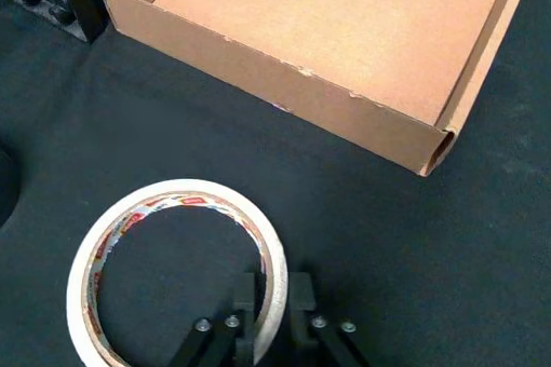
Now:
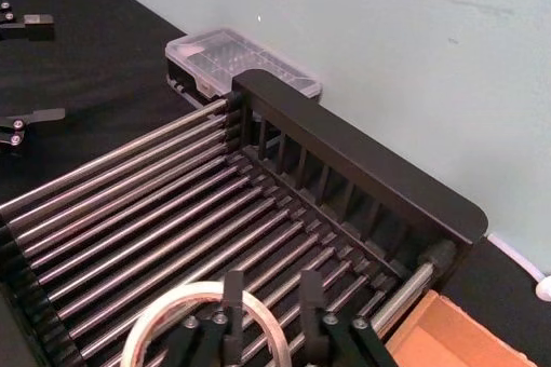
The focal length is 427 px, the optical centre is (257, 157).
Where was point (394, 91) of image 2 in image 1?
out of view
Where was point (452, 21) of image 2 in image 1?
out of view
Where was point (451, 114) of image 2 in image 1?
out of view
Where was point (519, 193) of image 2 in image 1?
out of view
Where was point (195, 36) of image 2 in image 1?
out of view
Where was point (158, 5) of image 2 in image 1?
out of view
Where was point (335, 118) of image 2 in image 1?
out of view
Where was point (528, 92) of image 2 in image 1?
out of view
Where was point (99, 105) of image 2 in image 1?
out of view
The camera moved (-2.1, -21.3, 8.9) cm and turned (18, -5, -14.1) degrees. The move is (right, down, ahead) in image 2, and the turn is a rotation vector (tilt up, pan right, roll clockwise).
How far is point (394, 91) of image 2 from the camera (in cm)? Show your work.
In image 1: out of view, so can't triangulate
Estimated depth: about 36.2 cm
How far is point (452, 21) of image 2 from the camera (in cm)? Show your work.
In image 1: out of view, so can't triangulate
Estimated depth: about 29.8 cm
